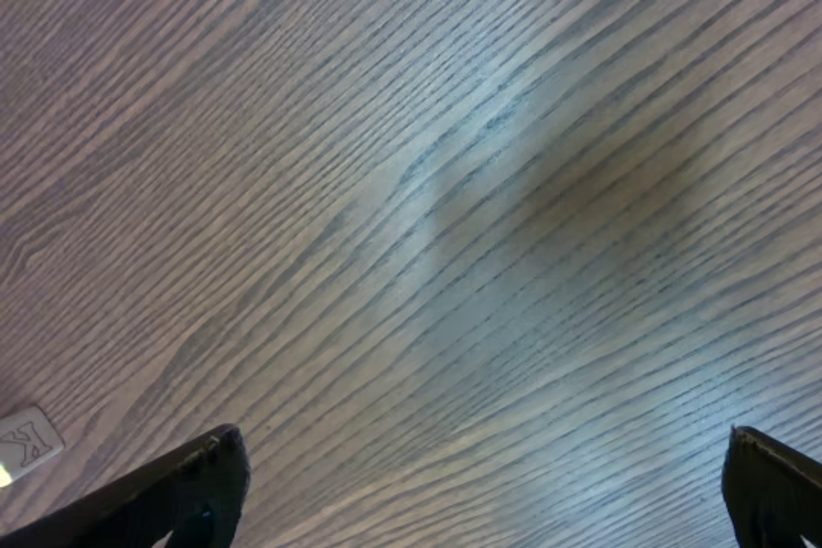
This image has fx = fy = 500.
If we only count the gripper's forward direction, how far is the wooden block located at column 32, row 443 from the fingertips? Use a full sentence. Along the gripper's pointing direction, the wooden block located at column 32, row 443 lies ahead of the fingertips by 135 mm.
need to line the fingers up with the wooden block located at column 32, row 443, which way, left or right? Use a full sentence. With the gripper as reference, the wooden block located at column 32, row 443 sits to the left.
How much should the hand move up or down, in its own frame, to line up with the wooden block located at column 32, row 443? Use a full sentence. The TCP, moving up or down in the gripper's own frame to center on the wooden block located at column 32, row 443, needs to go 129 mm down.
